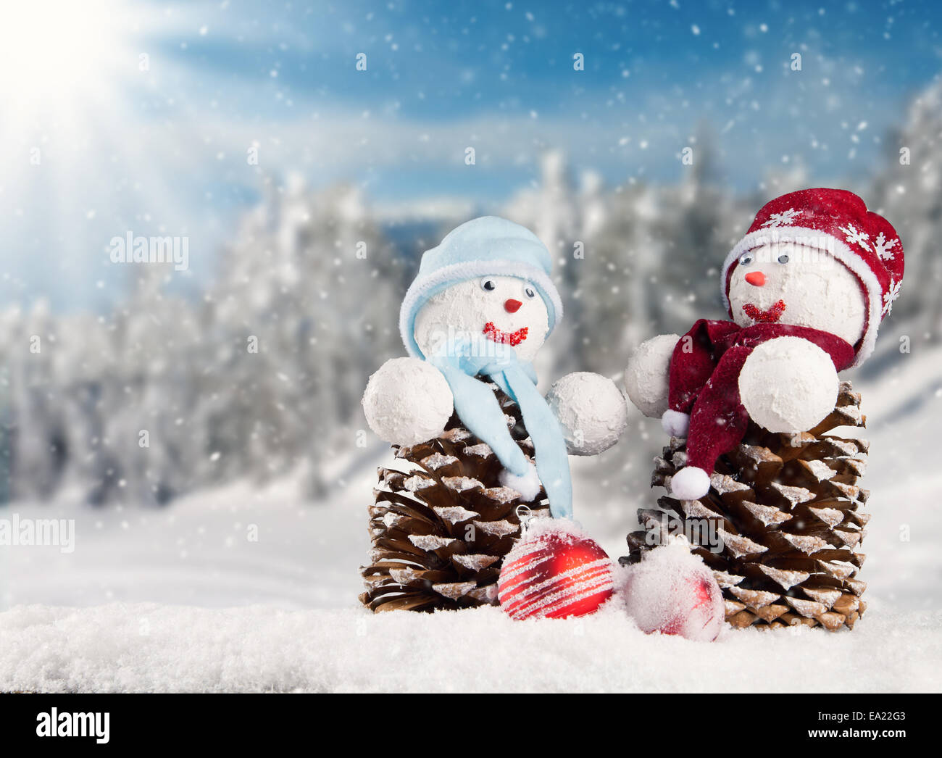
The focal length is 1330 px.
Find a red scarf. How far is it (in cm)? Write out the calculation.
Location: (722, 380)
Edge pixels: (683, 412), (796, 326)
Apparent size = √((796 - 683)² + (412 - 326)²) = 142 px
Physical size ≈ 7.3 cm
Distance = focal length · physical size / apparent size = 1330 · 7.3 / 142 = 68.4 cm
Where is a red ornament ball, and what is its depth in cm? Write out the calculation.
Location: (555, 573)
Edge pixels: (498, 587), (611, 561)
Apparent size = √((611 - 498)² + (587 - 561)²) = 116 px
Physical size ≈ 5.7 cm
Distance = focal length · physical size / apparent size = 1330 · 5.7 / 116 = 65.4 cm
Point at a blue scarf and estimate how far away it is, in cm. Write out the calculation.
Location: (493, 416)
Edge pixels: (453, 339), (572, 514)
Apparent size = √((572 - 453)² + (514 - 339)²) = 212 px
Physical size ≈ 11.3 cm
Distance = focal length · physical size / apparent size = 1330 · 11.3 / 212 = 70.9 cm
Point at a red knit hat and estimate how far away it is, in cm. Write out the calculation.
Location: (838, 240)
Edge pixels: (762, 208), (901, 282)
Apparent size = √((901 - 762)² + (282 - 208)²) = 157 px
Physical size ≈ 8.3 cm
Distance = focal length · physical size / apparent size = 1330 · 8.3 / 157 = 70.3 cm
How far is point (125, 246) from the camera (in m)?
0.847
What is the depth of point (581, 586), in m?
0.650
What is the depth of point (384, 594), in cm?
70.9
